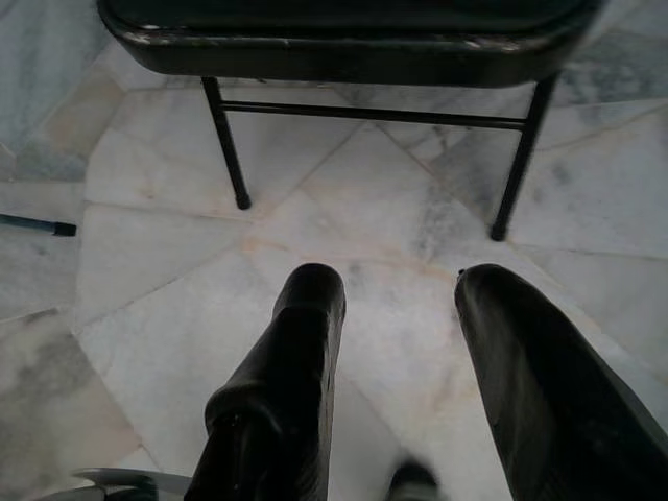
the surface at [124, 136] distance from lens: 82.2 cm
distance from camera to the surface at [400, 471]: 59.3 cm
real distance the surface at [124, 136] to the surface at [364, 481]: 74.6 cm
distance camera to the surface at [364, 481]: 59.8 cm
